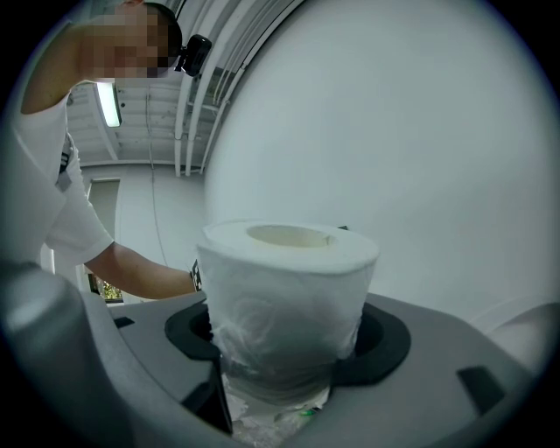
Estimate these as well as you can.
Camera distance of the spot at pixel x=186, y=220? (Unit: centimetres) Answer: around 207 cm
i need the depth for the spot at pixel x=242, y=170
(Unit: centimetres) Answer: around 82 cm
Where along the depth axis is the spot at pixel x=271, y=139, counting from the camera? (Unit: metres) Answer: around 0.55 m
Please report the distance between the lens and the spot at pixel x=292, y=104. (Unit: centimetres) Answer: around 43 cm
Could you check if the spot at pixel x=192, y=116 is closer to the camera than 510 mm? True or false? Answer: false
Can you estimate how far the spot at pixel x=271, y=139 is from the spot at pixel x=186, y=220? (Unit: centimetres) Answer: around 226 cm
